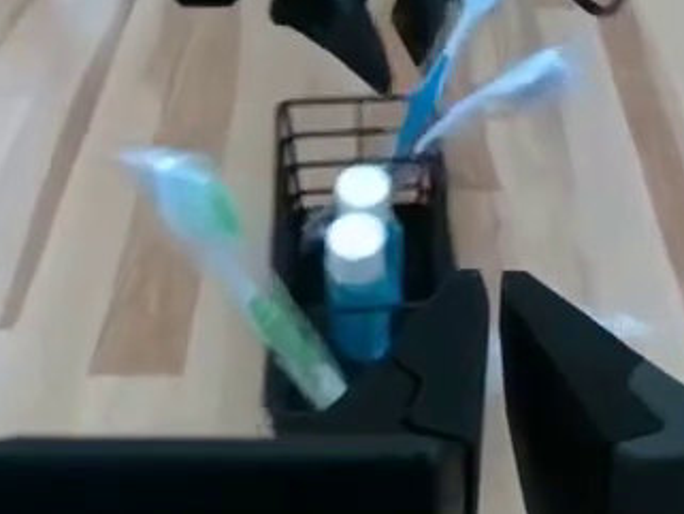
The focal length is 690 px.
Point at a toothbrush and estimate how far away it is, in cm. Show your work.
Position in the image: (533, 82)
Edge pixels: (413, 146), (569, 62)
Size in the image = sqrt((569 - 413)^2 + (146 - 62)^2) = 177 px
True size: about 7.7 cm
Depth = focal length * true size / size in the image = 690 * 7.7 / 177 = 30.0 cm
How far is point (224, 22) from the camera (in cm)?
51.3
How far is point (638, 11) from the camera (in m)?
0.550
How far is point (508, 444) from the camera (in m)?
0.327
